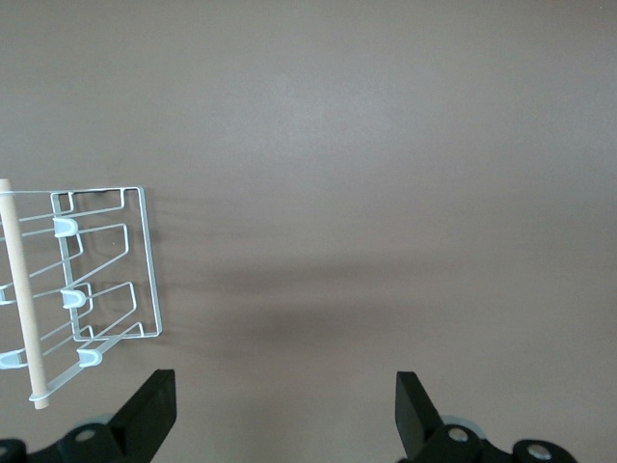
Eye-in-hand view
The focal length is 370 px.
Looking through the camera, the rack at 96,289 is about 22.4 in away.
Looking through the camera, the surface at 458,42 is about 20.0 in away.
Looking through the camera, the surface at 268,73 is about 20.4 in away.
Looking through the camera, the surface at 287,316 is about 22.5 in away.
